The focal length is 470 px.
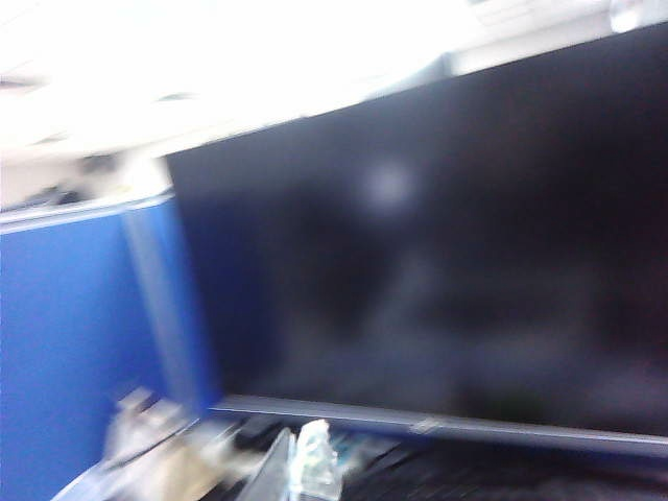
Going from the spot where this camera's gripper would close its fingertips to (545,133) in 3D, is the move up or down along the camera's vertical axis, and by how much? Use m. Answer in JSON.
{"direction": "up", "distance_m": 0.134}

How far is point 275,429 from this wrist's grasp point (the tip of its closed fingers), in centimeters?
64.0

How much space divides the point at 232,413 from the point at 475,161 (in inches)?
18.14

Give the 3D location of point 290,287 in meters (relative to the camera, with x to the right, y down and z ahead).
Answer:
(-0.059, 0.046, 0.566)

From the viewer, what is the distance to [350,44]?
2342 millimetres

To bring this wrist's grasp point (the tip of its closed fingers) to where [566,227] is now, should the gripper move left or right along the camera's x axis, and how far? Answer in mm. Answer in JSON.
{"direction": "right", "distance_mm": 202}

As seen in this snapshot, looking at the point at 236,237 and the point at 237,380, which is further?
the point at 237,380

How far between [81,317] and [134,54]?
2.049 meters

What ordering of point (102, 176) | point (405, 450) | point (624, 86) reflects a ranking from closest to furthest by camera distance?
point (624, 86) < point (405, 450) < point (102, 176)

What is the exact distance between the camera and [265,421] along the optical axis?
0.646 meters

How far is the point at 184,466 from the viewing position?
0.622 metres

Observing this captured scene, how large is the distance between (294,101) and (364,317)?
248.3 centimetres

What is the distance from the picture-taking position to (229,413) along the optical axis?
65.2 centimetres

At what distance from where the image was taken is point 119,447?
0.752 meters

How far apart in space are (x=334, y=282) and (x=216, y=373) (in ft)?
0.837

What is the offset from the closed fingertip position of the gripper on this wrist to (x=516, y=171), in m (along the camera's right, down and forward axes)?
(0.162, -0.105, 0.319)

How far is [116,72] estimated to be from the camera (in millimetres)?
2506

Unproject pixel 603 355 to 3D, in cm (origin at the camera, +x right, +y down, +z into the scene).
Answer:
(23.6, 9.5, 42.7)

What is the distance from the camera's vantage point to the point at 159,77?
2.581m

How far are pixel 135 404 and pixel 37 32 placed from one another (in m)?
2.123

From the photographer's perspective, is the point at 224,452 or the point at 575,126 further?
the point at 224,452

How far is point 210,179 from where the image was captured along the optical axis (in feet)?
1.898

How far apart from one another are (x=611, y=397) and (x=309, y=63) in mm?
2363

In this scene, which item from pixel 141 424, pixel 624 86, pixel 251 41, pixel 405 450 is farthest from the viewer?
pixel 251 41

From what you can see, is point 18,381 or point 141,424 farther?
point 141,424

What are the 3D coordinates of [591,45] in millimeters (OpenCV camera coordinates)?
(193, -156, 366)

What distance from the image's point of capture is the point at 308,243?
53.7 centimetres
